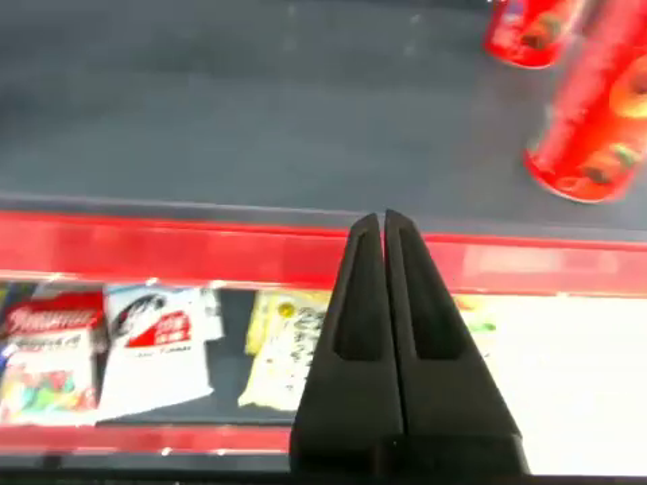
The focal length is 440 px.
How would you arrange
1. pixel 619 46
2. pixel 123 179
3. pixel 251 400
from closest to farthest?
pixel 619 46, pixel 123 179, pixel 251 400

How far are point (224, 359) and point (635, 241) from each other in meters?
0.52

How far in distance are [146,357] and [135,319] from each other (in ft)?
0.18

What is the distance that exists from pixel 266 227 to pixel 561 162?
0.601 ft

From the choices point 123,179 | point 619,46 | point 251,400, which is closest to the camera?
point 619,46

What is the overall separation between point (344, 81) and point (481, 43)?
0.16 metres

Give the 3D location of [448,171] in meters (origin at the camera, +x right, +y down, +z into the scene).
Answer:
(0.081, -0.046, 0.287)

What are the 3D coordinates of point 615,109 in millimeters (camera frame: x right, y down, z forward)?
(155, -71, 230)

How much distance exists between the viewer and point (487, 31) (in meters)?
0.43

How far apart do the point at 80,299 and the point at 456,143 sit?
56.3cm

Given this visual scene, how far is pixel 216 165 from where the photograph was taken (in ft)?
0.91

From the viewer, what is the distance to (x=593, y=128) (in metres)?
0.24

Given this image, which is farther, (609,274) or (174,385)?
(174,385)

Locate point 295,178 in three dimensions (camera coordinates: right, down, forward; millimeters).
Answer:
(-17, -39, 274)

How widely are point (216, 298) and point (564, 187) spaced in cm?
52.1

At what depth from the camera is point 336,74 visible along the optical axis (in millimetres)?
357

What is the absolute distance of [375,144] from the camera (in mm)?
301

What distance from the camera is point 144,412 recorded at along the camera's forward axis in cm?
58.4

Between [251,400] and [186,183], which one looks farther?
[251,400]

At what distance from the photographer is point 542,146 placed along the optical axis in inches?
10.93

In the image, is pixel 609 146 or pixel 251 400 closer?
pixel 609 146

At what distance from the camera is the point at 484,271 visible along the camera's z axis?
267 millimetres

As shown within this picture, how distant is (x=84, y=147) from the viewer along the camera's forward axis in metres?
0.28
